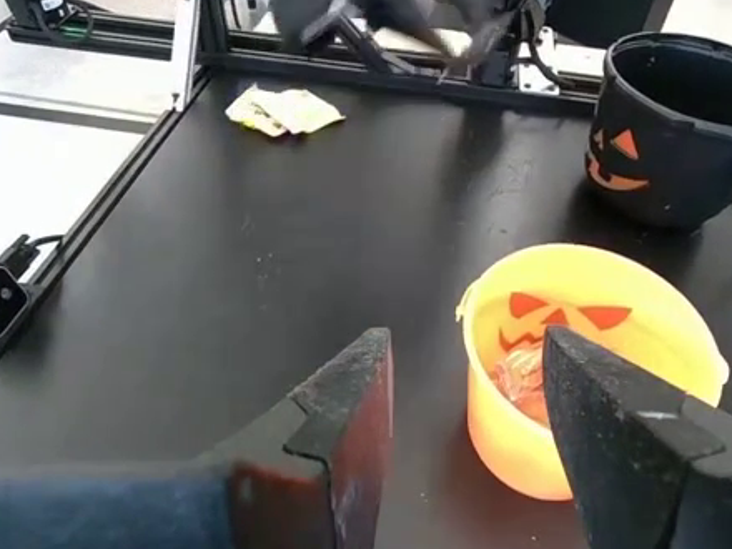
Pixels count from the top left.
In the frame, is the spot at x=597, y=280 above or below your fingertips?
above
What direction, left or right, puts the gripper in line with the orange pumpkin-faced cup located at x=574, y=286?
right
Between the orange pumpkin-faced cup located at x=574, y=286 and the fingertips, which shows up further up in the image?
the orange pumpkin-faced cup located at x=574, y=286
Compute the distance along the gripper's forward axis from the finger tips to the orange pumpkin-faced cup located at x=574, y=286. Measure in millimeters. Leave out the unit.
248
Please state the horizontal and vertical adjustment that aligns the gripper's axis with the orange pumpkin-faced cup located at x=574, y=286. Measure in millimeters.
100 to the right, 87 down
